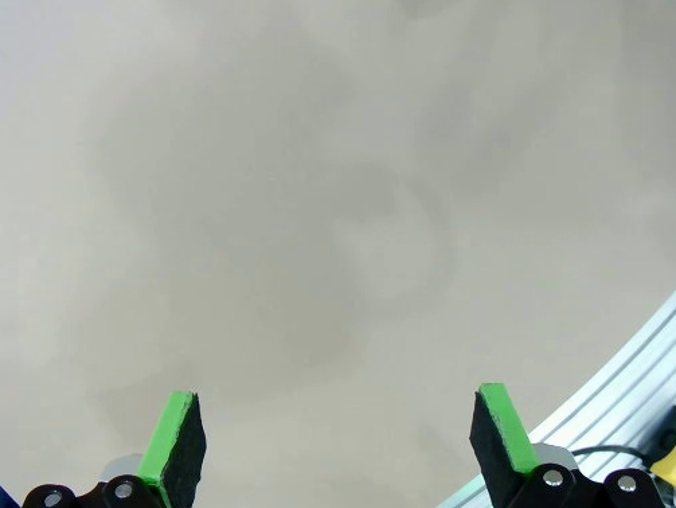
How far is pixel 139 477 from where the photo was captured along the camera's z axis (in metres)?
0.093

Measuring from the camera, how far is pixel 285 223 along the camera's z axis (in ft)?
0.976

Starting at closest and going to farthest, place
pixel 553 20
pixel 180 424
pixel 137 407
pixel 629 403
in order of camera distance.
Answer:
pixel 180 424 → pixel 553 20 → pixel 137 407 → pixel 629 403

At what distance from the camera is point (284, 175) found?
294 millimetres

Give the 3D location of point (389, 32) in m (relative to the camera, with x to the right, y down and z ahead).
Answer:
(0.031, -0.137, 0.280)

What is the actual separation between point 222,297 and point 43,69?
0.212 meters

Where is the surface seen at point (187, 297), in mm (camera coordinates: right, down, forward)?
(-98, 28, 306)

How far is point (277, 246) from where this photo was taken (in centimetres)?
30.0

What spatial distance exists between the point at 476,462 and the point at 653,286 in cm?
17.8

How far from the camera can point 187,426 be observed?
0.121 metres

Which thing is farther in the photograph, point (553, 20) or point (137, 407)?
point (137, 407)

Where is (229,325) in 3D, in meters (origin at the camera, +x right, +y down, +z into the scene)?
(-0.070, 0.046, 0.307)

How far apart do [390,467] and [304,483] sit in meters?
0.062

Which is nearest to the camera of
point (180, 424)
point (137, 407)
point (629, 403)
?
point (180, 424)

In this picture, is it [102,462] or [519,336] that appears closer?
[519,336]

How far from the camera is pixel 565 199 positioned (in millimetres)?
290

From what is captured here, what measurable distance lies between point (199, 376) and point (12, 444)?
20.1 centimetres

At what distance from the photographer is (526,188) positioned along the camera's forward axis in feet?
0.951

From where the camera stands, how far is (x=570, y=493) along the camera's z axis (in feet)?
0.289

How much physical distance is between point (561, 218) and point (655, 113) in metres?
0.108

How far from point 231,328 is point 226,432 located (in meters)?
0.077

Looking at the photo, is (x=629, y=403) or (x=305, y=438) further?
(x=629, y=403)

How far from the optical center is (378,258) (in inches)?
11.76
